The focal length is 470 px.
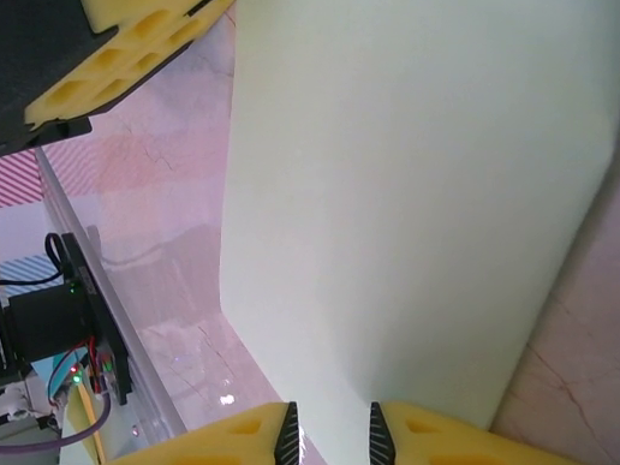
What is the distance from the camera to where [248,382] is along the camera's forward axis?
165 mm

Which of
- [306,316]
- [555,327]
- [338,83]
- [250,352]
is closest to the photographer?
[555,327]

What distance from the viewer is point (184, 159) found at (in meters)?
0.17

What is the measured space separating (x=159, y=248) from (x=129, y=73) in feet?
0.39

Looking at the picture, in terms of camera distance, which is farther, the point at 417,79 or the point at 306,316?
the point at 306,316

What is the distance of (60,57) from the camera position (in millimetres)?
84

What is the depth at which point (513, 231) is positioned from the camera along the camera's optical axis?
0.07m

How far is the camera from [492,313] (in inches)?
2.82

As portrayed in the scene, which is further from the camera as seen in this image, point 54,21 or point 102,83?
point 102,83

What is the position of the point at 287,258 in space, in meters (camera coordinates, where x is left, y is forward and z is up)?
(0.006, 0.122, -0.007)

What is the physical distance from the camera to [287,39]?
0.334 feet

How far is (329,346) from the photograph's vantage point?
11.4 cm

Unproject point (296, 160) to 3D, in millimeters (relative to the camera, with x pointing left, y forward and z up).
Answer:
(3, 108, 16)

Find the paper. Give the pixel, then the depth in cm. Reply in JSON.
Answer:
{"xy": [429, 174], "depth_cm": 7.6}

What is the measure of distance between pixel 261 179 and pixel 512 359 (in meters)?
0.08

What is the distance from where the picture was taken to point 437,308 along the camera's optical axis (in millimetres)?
81

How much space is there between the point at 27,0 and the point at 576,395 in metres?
0.10

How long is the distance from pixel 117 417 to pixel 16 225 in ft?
1.20
